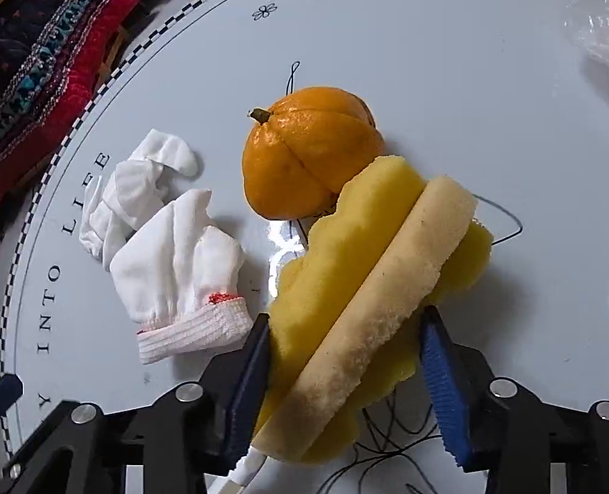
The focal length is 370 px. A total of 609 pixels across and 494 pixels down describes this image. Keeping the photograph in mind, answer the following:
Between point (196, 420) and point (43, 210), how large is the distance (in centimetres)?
36.5

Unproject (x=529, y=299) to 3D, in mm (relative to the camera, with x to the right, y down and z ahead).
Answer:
(88, 22, 126)

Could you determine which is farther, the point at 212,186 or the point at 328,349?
the point at 212,186

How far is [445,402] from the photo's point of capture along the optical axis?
3.16 inches

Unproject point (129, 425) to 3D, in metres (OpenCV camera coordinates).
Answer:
(-0.043, 0.043, 0.074)

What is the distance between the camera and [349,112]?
0.136 metres

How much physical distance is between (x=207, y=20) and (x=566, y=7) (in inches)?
12.46

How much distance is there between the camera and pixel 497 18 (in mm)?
176

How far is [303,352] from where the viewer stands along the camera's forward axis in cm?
10.7

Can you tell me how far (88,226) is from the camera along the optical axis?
24.2 cm

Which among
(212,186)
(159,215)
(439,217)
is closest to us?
(439,217)

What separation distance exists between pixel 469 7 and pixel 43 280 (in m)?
0.406

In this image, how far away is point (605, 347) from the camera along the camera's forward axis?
10.5 centimetres

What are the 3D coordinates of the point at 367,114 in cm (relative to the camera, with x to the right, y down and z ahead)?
(2.5, -5.5, 14.6)

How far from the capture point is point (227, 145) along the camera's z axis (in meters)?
0.225

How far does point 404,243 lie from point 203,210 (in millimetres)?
115

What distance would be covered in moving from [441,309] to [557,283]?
5.0 centimetres

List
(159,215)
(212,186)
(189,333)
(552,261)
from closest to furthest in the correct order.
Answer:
(552,261)
(189,333)
(159,215)
(212,186)

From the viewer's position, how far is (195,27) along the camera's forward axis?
314 mm

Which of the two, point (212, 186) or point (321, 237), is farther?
point (212, 186)

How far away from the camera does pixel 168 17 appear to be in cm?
137.9

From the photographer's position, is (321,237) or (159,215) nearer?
(321,237)

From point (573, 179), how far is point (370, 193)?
10.3 centimetres
